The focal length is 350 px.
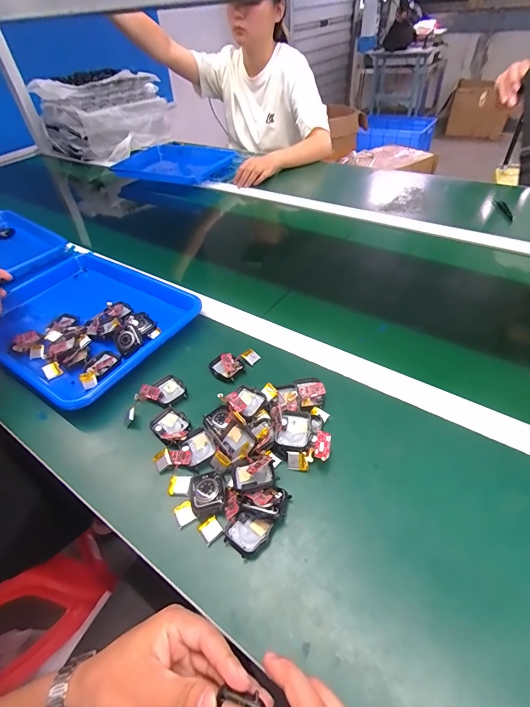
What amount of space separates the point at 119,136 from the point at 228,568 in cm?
139.4

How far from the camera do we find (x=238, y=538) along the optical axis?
0.331 meters

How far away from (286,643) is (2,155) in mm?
2243

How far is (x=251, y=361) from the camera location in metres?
0.485

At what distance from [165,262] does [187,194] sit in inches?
13.90

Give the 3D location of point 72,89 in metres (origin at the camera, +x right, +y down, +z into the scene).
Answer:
(-0.618, -0.846, 1.126)

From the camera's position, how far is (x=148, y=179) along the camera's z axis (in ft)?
3.507

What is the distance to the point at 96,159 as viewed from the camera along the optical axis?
121.4 cm

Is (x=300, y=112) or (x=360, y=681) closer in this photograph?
(x=360, y=681)

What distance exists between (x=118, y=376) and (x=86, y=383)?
47 mm

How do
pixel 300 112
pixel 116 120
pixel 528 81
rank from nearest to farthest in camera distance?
pixel 528 81, pixel 300 112, pixel 116 120

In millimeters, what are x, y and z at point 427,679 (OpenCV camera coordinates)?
(121, 241, 260)

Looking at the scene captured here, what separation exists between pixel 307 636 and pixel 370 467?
0.164 m

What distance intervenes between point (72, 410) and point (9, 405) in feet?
0.306

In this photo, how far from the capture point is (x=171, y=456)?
39.1cm

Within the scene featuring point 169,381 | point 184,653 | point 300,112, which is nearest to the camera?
point 184,653

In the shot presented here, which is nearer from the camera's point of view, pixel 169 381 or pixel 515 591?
pixel 515 591

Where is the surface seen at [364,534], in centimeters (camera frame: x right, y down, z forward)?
(9.4, 17.1, 33.2)

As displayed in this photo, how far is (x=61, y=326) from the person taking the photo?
555 mm

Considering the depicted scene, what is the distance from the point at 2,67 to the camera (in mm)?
1069

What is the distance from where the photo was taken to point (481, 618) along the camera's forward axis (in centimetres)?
28.1

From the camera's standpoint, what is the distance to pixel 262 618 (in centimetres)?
29.3

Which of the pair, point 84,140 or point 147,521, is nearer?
point 147,521
